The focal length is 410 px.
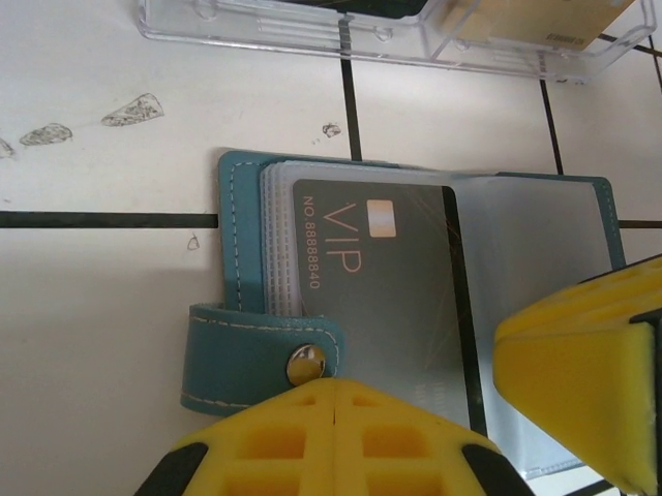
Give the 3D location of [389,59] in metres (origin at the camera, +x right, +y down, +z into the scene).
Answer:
(0.022, -0.068, 0.145)

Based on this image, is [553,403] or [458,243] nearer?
[553,403]

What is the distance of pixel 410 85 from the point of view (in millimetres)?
147

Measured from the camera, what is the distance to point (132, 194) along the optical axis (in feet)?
0.336

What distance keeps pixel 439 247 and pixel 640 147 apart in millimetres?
156

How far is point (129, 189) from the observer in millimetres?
102

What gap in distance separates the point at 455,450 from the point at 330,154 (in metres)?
0.092

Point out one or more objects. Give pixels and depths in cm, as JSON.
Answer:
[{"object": "card holder", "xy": [236, 248], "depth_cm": 10.4}, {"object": "snap strap", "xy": [248, 362], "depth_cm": 8.3}, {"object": "grey VIP credit card", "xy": [383, 279], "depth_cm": 11.5}, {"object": "white tiles", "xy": [93, 119], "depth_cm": 10.2}]

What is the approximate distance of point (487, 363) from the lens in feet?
0.404

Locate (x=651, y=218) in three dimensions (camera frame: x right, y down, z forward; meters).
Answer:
(0.156, -0.015, 0.196)

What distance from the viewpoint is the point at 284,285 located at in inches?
4.12

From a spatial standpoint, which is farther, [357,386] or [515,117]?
[515,117]

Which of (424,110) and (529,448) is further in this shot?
(424,110)

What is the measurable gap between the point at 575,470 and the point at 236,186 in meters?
0.152

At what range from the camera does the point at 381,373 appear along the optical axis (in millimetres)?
110

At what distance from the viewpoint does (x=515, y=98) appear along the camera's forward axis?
0.559ft

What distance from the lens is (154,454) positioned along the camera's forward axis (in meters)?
0.094

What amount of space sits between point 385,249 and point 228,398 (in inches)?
2.29
